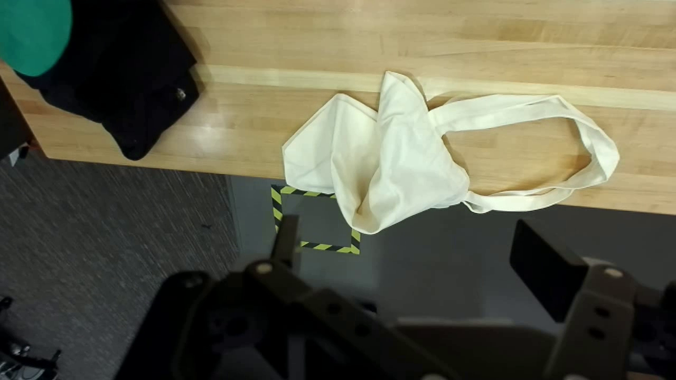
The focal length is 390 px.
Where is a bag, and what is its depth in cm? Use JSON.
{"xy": [409, 159], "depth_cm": 54.1}
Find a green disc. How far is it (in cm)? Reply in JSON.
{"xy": [34, 34], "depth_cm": 39.7}
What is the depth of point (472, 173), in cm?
61.0
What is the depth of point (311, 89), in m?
0.561
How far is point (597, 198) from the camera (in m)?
0.606
